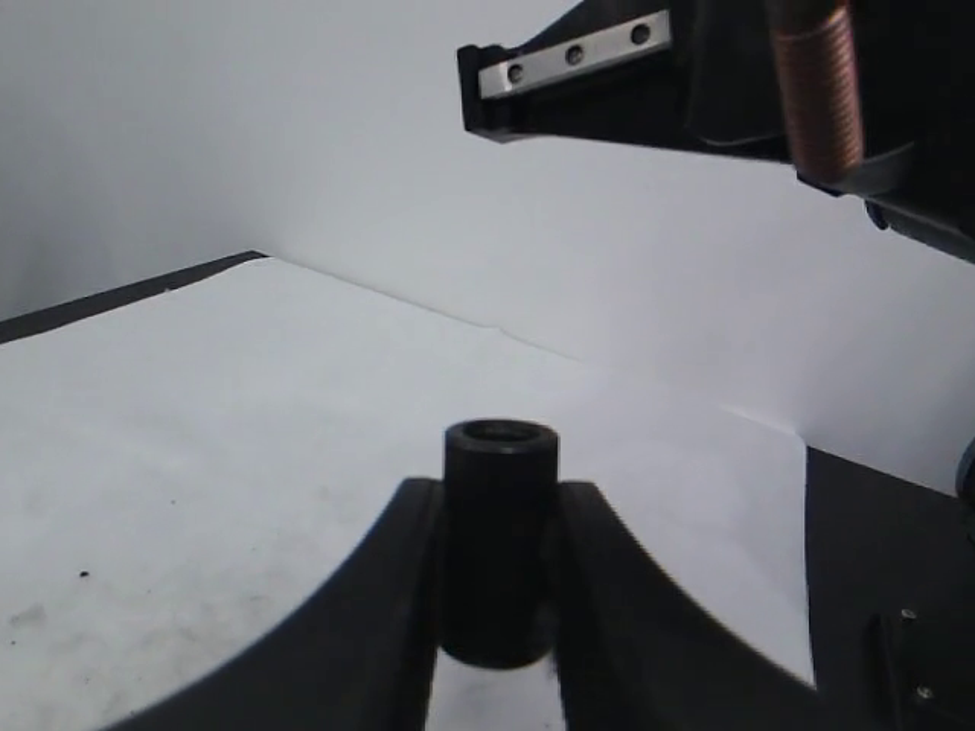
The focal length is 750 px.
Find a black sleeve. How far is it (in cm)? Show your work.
Location: (501, 459)
Endpoints: (492, 667), (502, 419)
Size in the image = √((502 − 492)² + (667 − 419)²) = 248 px
True size ≈ 3.7 cm
Depth = focal length × true size / size in the image = 750 × 3.7 / 248 = 11.2 cm
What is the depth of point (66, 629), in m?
0.345
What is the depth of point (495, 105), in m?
0.183
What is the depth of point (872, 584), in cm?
50.8
